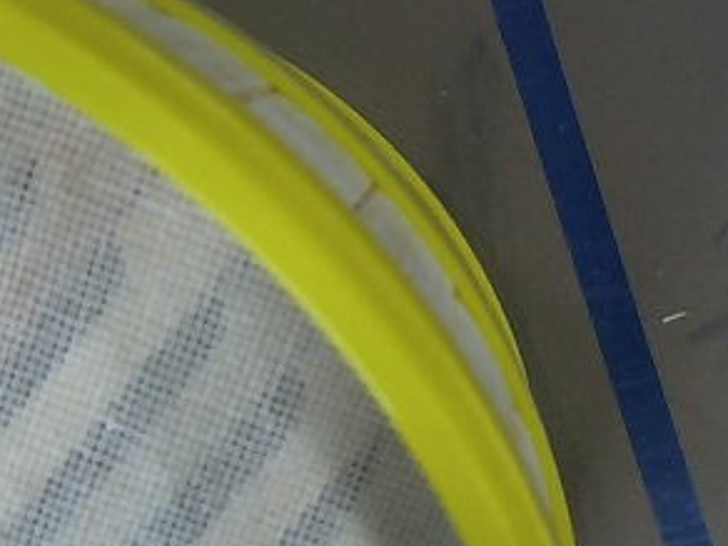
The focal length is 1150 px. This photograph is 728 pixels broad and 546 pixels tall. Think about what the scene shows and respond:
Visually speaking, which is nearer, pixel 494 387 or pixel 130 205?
pixel 494 387

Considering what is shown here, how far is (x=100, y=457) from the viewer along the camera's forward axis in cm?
15.3

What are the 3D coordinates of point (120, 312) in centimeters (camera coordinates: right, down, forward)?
(-3.0, 0.5, 14.7)

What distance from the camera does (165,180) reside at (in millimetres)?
139

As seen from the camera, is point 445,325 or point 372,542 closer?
point 445,325

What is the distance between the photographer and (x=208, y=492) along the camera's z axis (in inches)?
5.99

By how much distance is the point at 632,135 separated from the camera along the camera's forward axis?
0.237 metres

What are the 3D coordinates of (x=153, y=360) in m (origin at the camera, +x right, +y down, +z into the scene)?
(-0.026, 0.011, 0.148)

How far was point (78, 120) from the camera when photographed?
137mm

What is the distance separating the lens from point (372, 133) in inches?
9.33

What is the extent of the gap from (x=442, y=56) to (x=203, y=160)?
144mm

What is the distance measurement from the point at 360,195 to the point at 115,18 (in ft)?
0.092

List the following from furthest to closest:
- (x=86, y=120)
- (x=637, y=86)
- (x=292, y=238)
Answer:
(x=637, y=86)
(x=86, y=120)
(x=292, y=238)

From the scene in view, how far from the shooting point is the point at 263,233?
10.4cm

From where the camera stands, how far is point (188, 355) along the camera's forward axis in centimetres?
14.7

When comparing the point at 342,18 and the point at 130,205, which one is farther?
the point at 342,18

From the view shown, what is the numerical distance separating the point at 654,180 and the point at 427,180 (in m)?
0.048

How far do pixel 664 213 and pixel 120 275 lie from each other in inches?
5.20

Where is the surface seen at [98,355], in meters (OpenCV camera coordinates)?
(-0.033, 0.010, 0.149)

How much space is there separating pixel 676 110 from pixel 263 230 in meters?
0.154

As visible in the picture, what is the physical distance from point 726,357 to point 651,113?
5.4 cm

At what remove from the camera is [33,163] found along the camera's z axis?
14.1 centimetres

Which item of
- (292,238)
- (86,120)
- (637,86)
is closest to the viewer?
(292,238)
